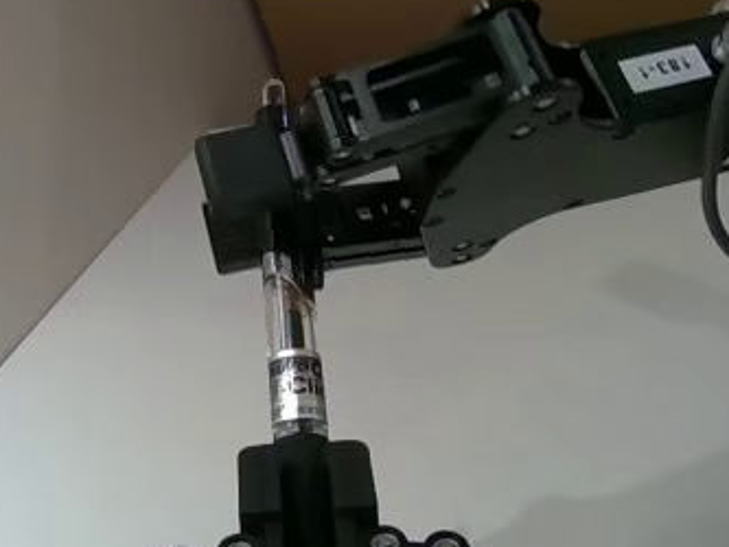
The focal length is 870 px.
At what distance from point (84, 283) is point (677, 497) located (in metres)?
0.42

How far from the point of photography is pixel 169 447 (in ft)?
1.58

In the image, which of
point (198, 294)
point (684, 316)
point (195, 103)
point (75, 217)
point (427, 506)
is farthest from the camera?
point (195, 103)

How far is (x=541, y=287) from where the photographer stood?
0.54m

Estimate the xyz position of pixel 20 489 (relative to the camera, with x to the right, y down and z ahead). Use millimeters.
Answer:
(-191, 120, 471)

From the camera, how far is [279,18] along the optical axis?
2.768ft

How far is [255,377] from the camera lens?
51.8 cm

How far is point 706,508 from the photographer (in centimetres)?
40.0

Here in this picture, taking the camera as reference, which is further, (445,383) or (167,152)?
(167,152)

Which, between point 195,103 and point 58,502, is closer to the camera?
point 58,502

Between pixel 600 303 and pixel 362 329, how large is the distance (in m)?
0.14

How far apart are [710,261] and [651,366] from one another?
0.319ft

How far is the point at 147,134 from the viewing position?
78.8 cm

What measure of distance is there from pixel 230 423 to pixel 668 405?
0.750 feet

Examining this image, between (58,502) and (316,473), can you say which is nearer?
(316,473)

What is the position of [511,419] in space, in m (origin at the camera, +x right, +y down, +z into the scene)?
(0.073, 0.073, 0.457)

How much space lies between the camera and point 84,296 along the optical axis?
2.019 ft

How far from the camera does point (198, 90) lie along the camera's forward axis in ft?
2.82

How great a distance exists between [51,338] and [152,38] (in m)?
0.34

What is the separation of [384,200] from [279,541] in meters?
0.09

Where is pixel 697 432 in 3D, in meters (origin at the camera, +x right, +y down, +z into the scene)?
(0.156, 0.074, 0.435)

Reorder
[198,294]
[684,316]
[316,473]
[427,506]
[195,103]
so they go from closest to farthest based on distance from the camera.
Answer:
[316,473] < [427,506] < [684,316] < [198,294] < [195,103]

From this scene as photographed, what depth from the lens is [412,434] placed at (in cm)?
45.9
